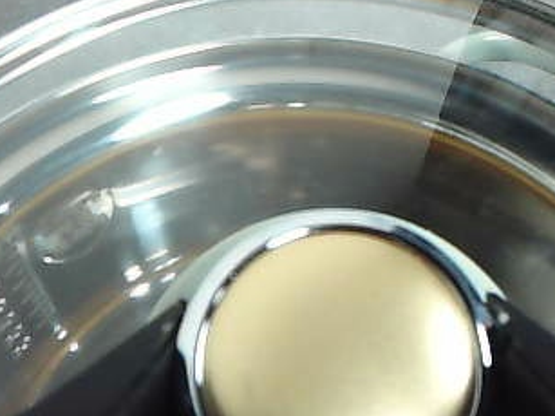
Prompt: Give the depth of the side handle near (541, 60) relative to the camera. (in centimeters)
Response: About 18.9 centimeters

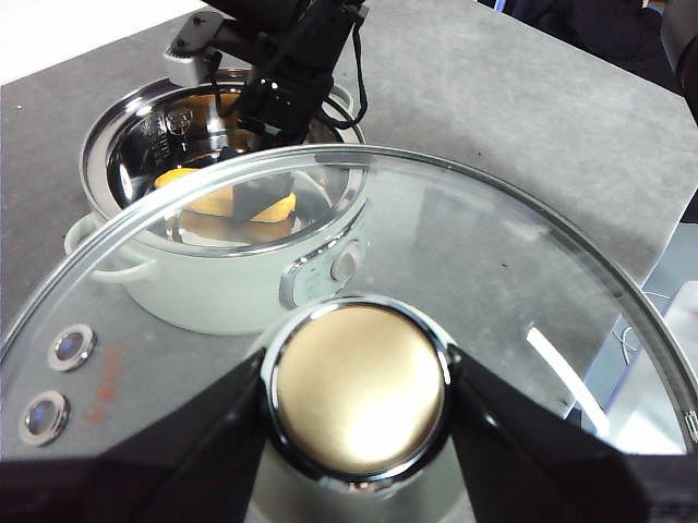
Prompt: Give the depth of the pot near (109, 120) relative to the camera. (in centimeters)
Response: About 43.3 centimeters

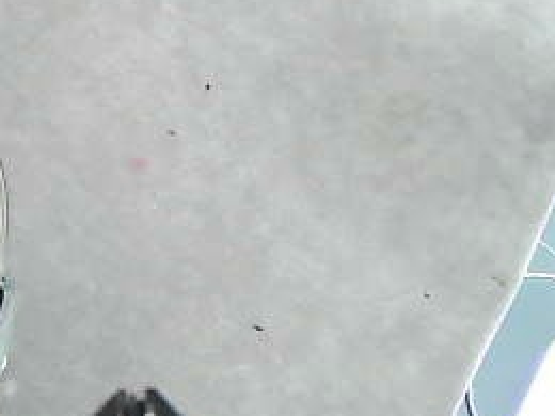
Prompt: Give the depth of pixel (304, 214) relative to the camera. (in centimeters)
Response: About 65.3 centimeters

